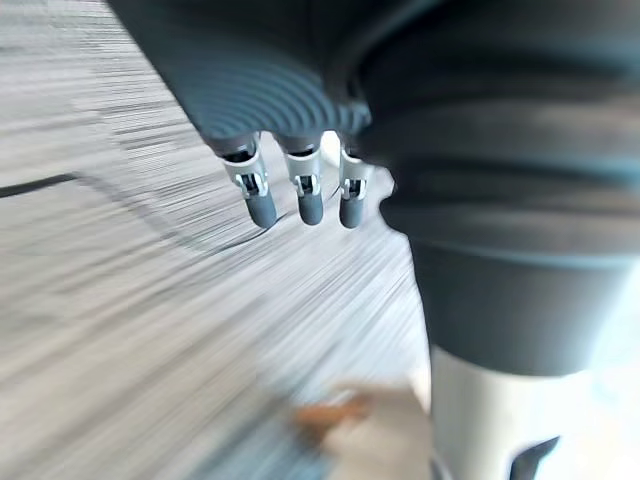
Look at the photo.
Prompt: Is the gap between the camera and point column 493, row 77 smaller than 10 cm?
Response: Yes.

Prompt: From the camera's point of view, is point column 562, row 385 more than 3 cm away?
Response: Yes.

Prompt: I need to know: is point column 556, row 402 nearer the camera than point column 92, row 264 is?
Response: Yes.

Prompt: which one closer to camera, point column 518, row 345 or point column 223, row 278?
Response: point column 518, row 345

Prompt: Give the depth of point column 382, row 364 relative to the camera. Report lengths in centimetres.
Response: 92.8

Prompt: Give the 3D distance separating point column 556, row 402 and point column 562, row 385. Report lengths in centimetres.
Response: 1.2

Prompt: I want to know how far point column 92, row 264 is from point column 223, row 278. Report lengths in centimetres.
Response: 23.0

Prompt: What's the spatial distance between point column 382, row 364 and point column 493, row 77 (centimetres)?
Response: 96.9

